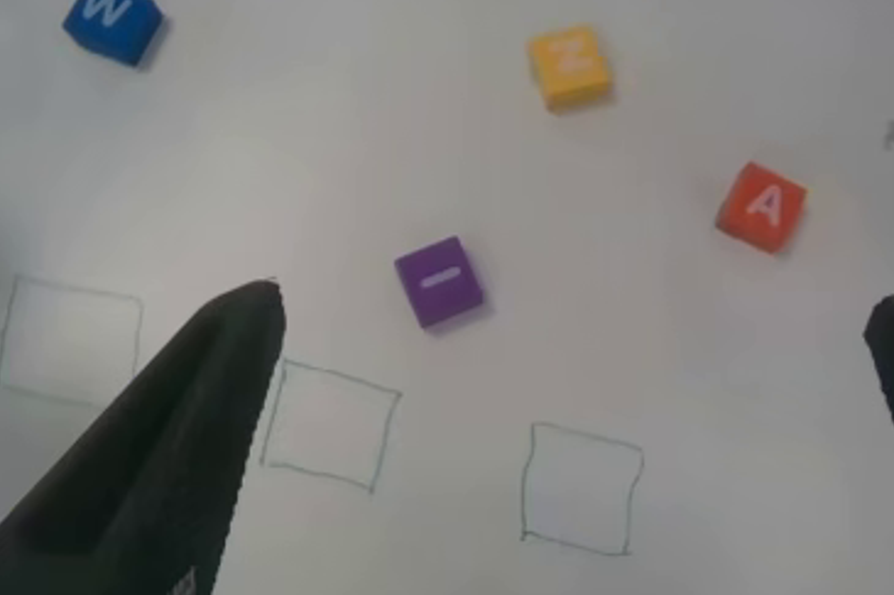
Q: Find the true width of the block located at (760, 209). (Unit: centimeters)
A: 3.5 centimeters
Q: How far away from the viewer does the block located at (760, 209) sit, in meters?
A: 0.355 meters
